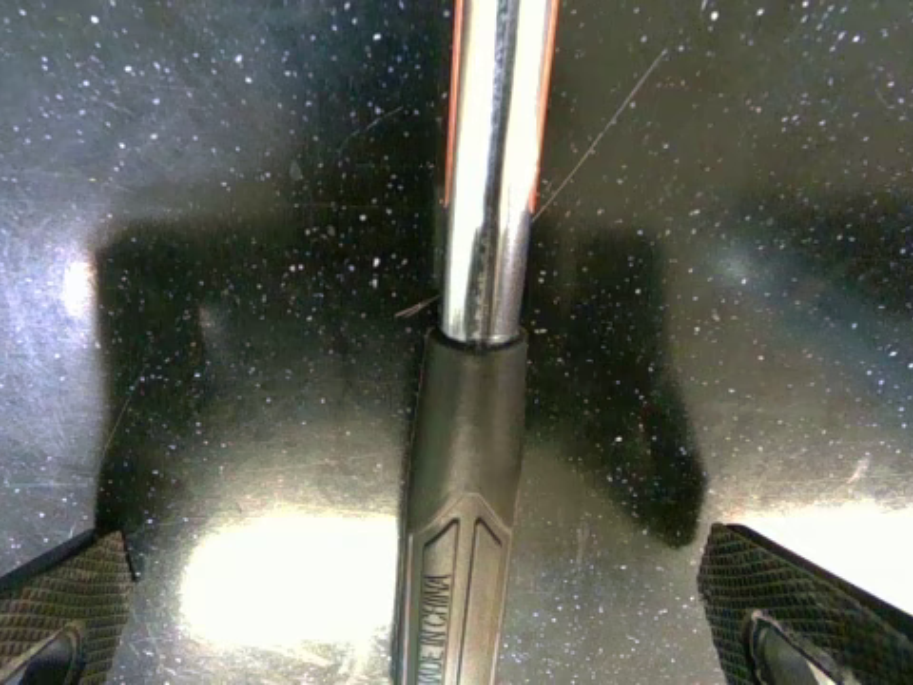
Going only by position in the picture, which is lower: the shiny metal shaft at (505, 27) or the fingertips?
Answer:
the fingertips
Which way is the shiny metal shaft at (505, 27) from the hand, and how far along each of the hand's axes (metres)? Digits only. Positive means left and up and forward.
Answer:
-0.009, 0.073, 0.000
